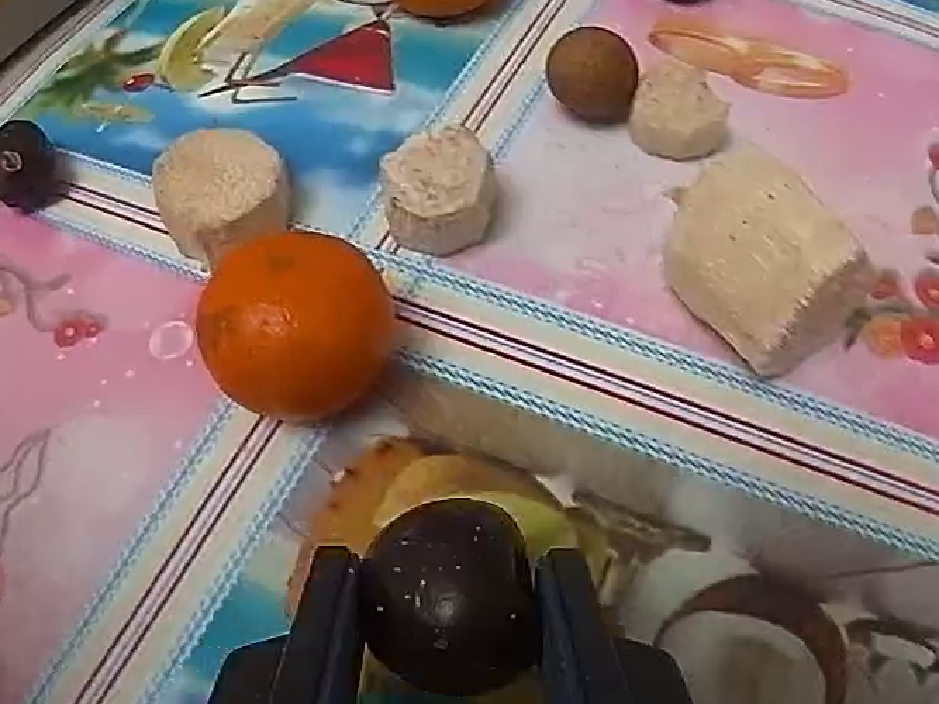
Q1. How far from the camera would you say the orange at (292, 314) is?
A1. 14.0cm

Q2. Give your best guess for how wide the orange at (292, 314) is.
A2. 3.5cm

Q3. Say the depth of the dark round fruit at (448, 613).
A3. 10.8cm

